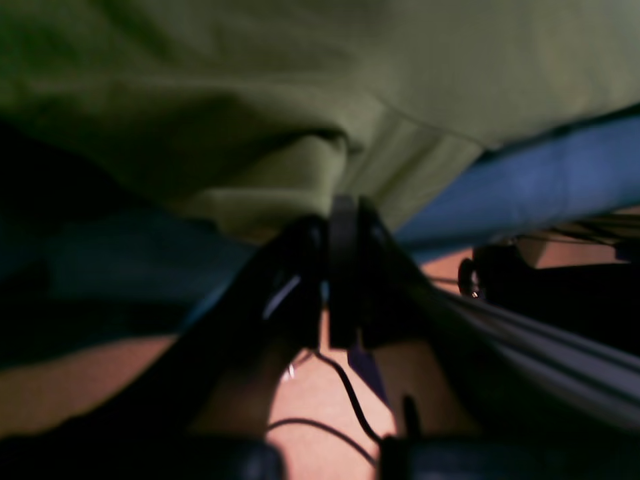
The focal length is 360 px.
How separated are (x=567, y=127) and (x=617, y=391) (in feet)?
0.517

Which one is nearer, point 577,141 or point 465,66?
point 465,66

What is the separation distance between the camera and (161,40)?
0.413ft

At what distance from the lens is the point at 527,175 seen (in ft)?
0.708

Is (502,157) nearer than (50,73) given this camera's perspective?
No

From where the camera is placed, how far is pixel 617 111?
23.6 centimetres

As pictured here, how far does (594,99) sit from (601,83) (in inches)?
0.44

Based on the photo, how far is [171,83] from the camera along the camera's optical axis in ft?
0.405

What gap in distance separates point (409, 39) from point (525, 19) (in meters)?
0.073

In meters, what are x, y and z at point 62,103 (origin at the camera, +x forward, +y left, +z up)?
(0.115, 0.079, 0.042)

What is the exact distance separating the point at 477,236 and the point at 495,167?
0.042 metres

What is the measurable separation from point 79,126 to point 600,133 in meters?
0.293

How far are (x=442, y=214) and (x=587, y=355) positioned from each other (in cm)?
12.6

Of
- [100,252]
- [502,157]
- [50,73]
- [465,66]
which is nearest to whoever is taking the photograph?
[50,73]

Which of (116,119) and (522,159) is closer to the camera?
(116,119)

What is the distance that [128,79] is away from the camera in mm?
121

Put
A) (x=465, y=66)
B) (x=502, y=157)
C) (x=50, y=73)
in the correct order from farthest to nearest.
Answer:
(x=502, y=157)
(x=465, y=66)
(x=50, y=73)

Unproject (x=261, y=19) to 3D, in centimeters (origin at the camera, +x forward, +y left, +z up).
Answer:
(13.9, 2.2, 8.4)

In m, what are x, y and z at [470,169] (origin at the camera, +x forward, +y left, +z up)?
(0.199, -0.085, 0.039)

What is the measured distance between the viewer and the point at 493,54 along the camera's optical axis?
17.7 cm

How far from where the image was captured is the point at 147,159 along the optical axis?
128 millimetres

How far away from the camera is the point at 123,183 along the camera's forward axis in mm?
134

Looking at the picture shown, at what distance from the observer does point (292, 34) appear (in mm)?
142
